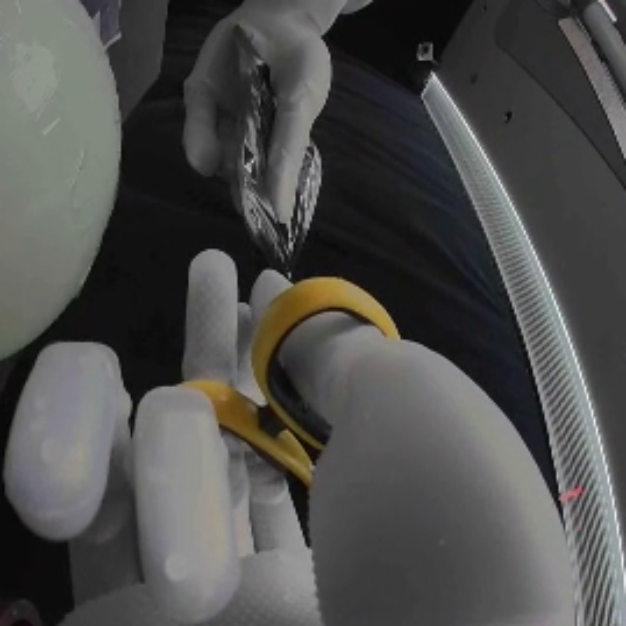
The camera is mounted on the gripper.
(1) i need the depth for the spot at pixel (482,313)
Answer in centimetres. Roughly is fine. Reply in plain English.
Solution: Along the camera's viewing axis, the spot at pixel (482,313) is 130 centimetres out.
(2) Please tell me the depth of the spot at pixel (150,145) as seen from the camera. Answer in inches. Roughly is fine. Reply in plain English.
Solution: The distance between the lens and the spot at pixel (150,145) is 37 inches.
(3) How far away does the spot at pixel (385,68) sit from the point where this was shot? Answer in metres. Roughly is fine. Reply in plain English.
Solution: The spot at pixel (385,68) appears at a camera distance of 2.48 metres.
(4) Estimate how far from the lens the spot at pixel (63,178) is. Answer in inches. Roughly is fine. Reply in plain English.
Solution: From the viewpoint of this photo, the spot at pixel (63,178) is 4 inches away.
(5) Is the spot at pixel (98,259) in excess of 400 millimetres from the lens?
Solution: yes
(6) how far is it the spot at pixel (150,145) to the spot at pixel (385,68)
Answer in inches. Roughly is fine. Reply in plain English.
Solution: A straight line from the spot at pixel (150,145) to the spot at pixel (385,68) would be 90 inches long.
